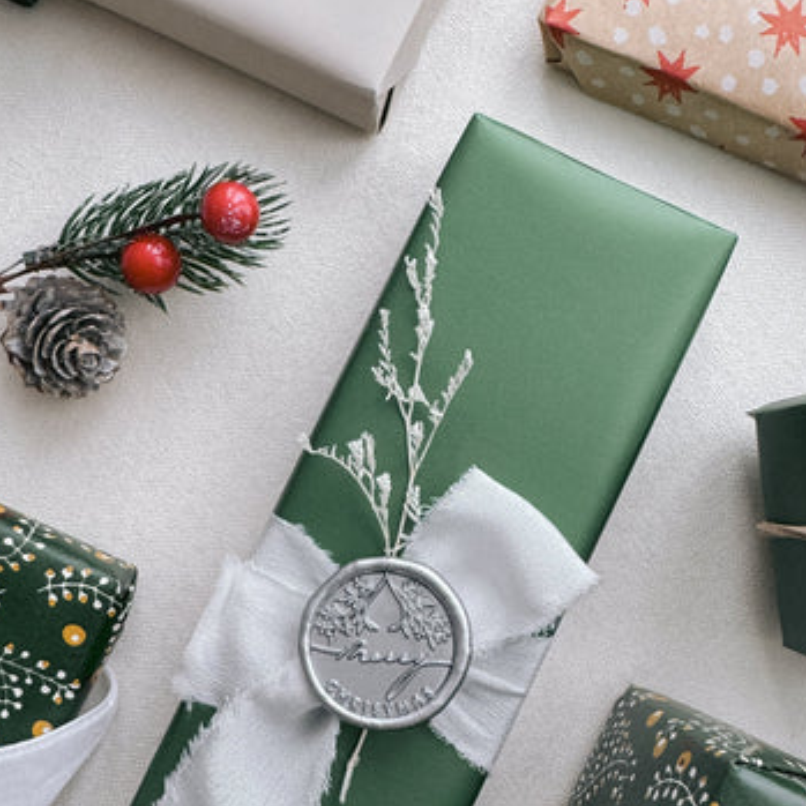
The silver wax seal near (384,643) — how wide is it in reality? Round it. 0.03m.
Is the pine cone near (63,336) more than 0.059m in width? Nope.
